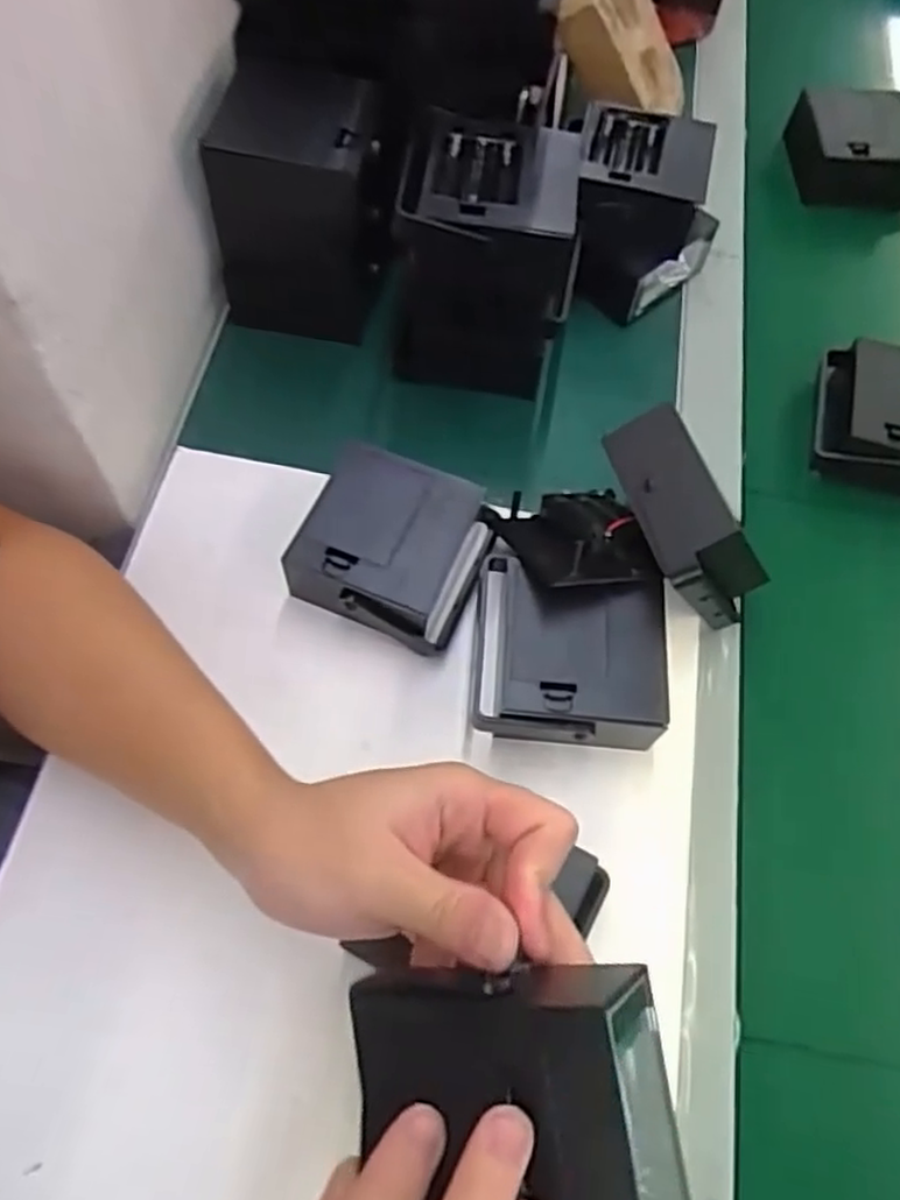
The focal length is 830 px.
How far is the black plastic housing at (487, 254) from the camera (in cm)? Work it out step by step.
Edges: (485, 120), (487, 393)
Actual size ≈ 16.1 cm
Apparent size = √((487 − 485)² + (393 − 120)²) = 273 px
Depth = focal length × actual size / apparent size = 830 × 16.1 / 273 = 48.9 cm
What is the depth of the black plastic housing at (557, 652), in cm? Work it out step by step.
Edges: (472, 653), (666, 653)
Actual size ≈ 9.9 cm
Apparent size = 666 − 472 = 194 px
Depth = focal length × actual size / apparent size = 830 × 9.9 / 194 = 42.4 cm
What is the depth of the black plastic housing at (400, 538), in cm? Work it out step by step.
Edges: (310, 508), (474, 583)
Actual size ≈ 9.7 cm
Apparent size = √((474 − 310)² + (583 − 508)²) = 180 px
Depth = focal length × actual size / apparent size = 830 × 9.7 / 180 = 44.7 cm
